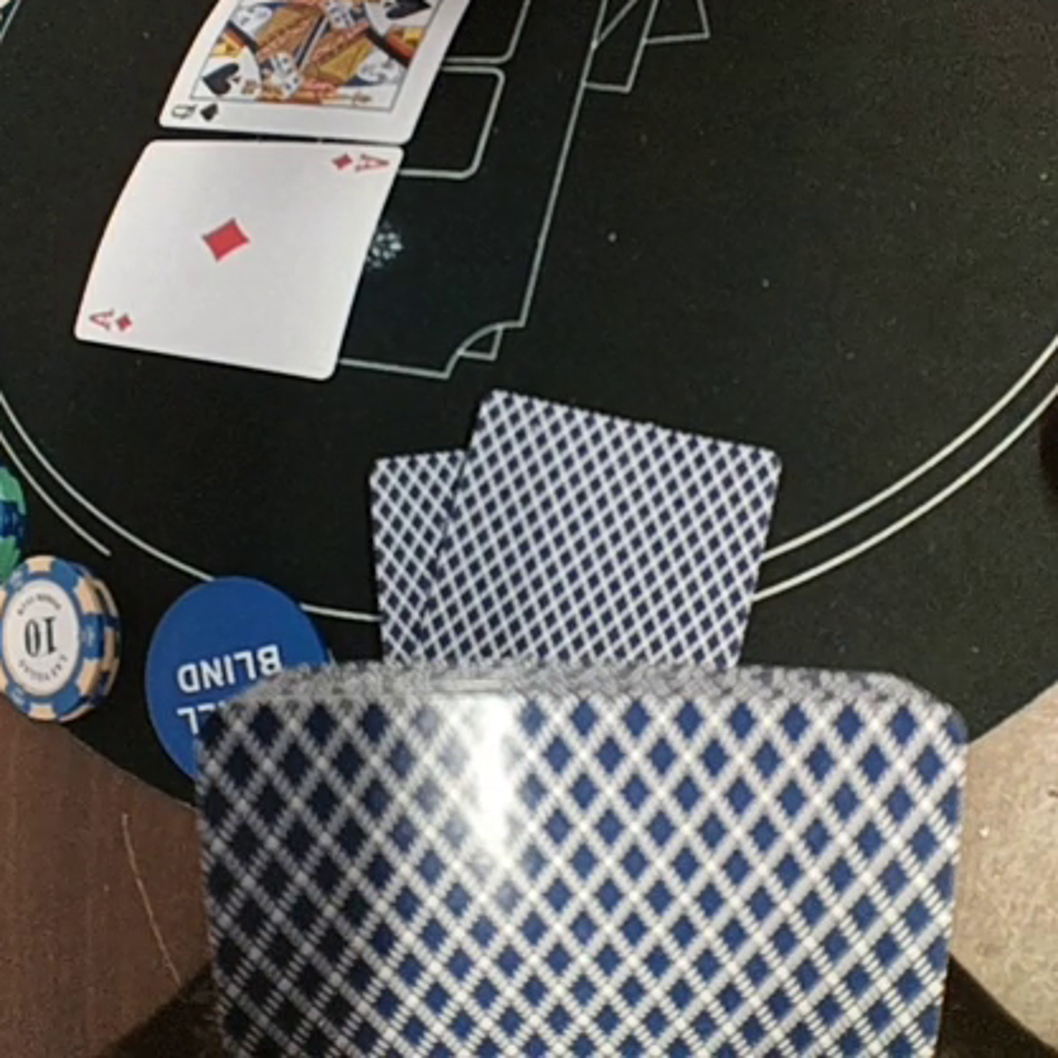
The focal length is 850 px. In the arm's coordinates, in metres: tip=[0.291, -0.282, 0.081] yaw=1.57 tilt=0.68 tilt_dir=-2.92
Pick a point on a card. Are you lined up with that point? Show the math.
Card: pixel (237, 239)
Spot straight below the gripper: (581, 918)
Gap right in the image ≈ -0.100 m
Gap up in the image ≈ 0.134 m
Image right, in the arm's axes = (cos(yaw), sin(yaw)) = (cos(1.57), sin(1.57)) = (0.001, 1.000)
Image up, in the arm's axes = (-sin(yaw), cos(yaw)) = (-1.000, 0.001)
Move = gap right · image right + gap up · image up = -0.100 · (0.001, 1.000) + 0.134 · (-1.000, 0.001) = (-0.134, -0.100) m
Target = tip + move = (0.291, -0.282) + (-0.134, -0.100) = (0.157, -0.382) m
Length of the move = √((-0.134)² + (-0.100)²) = 0.167 m
Lined up (within 0.02 m)? 0.167 ≥ 0.02, so no
